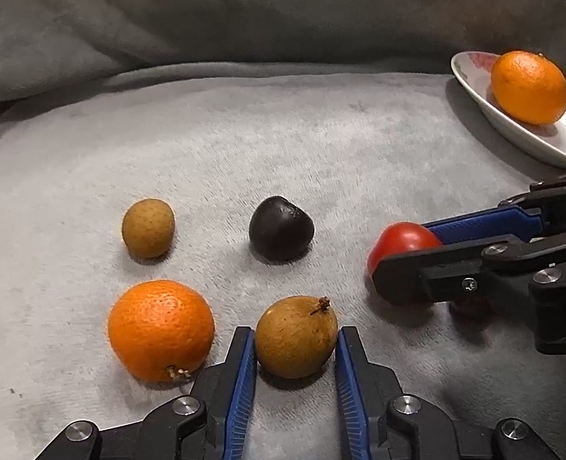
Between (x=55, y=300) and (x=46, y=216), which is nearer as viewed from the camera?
(x=55, y=300)

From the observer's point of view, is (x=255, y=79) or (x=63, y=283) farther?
(x=255, y=79)

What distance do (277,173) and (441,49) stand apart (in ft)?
0.726

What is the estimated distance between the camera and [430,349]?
0.413ft

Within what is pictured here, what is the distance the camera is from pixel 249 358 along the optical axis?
0.340 ft

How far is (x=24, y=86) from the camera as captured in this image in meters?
0.216

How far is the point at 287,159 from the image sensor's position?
19.9 centimetres

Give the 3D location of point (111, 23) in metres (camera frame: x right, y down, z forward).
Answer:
(-0.133, -0.159, 0.221)

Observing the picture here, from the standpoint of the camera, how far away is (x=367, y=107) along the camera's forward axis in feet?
0.792

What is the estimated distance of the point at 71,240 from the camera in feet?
0.518

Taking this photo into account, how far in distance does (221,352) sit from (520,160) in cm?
23.3

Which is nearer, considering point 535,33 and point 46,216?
point 46,216

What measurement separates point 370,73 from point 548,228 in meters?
0.218

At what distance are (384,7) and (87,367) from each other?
1.000 feet

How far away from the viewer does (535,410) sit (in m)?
0.103

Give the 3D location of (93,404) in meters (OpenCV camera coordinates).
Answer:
(-0.070, 0.063, 0.107)

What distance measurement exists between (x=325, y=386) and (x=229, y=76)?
0.244m

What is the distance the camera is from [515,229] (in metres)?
0.119

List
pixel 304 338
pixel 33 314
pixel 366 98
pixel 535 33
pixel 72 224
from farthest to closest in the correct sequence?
pixel 535 33
pixel 366 98
pixel 72 224
pixel 33 314
pixel 304 338

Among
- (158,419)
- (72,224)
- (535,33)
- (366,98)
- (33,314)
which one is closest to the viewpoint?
(158,419)

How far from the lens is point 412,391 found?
4.51 inches

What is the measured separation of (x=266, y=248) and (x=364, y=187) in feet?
0.225

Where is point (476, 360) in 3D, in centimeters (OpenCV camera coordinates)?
(7.7, 5.1, 12.1)
